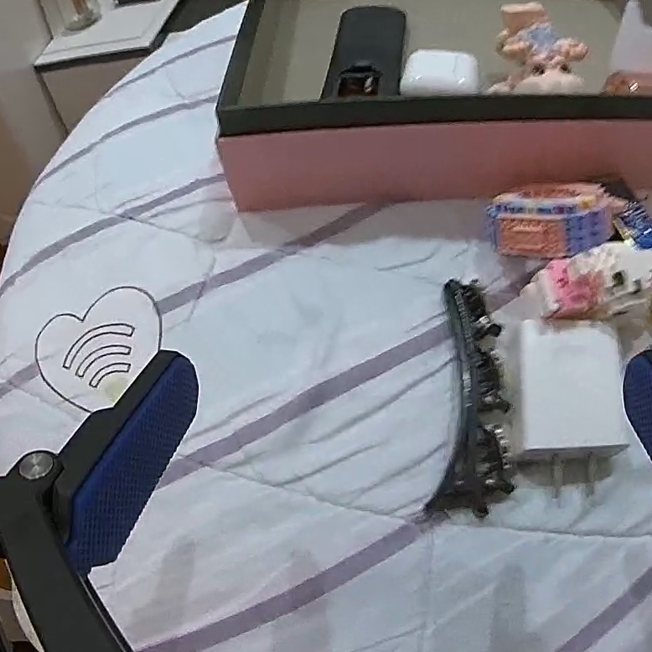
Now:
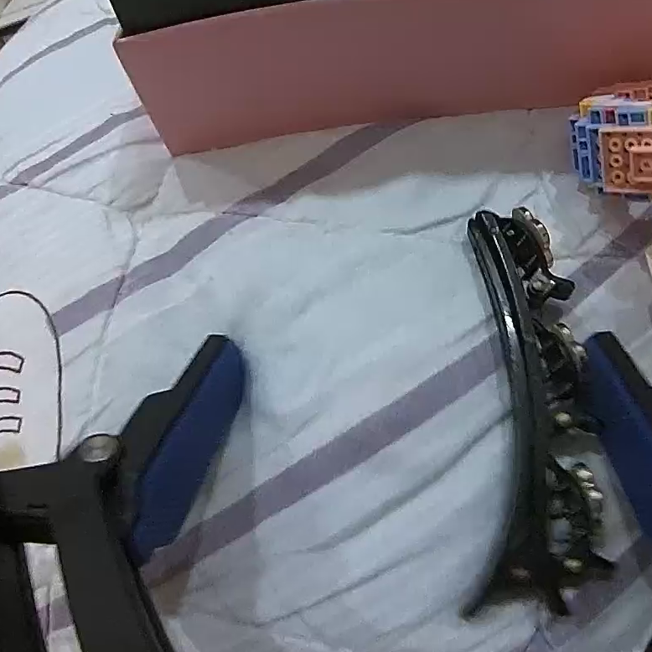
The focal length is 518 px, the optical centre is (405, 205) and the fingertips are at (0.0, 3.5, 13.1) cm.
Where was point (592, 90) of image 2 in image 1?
[508, 188]
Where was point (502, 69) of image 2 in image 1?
[453, 173]
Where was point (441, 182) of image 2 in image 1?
[409, 241]
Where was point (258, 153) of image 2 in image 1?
[296, 215]
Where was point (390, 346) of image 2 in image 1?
[369, 329]
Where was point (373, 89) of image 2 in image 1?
[372, 181]
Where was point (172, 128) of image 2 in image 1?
[242, 195]
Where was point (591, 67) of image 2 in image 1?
[511, 173]
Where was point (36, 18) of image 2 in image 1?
[121, 89]
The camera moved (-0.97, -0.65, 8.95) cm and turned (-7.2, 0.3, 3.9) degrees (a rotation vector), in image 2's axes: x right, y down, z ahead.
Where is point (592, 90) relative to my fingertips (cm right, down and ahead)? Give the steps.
In image 1: (508, 188)
Lens distortion: too large to triangulate
Depth by eye: about 15.1 cm
Right of the camera: about 5.8 cm
Down from the camera: about -3.6 cm
From the fingertips = (right, down, depth) - fingertips = (5.8, -3.6, 15.1) - (0.0, 3.5, 13.1) = (5.8, -7.1, 2.0) cm
Between the fingers? no
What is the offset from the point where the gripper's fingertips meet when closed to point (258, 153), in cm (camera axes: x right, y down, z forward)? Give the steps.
In image 1: (296, 215)
Lens distortion: too large to triangulate
Depth by eye: about 14.5 cm
Right of the camera: about -4.3 cm
Down from the camera: about -1.5 cm
From the fingertips = (right, down, depth) - fingertips = (-4.3, -1.5, 14.5) - (0.0, 3.5, 13.1) = (-4.3, -5.0, 1.4) cm
Between the fingers? no
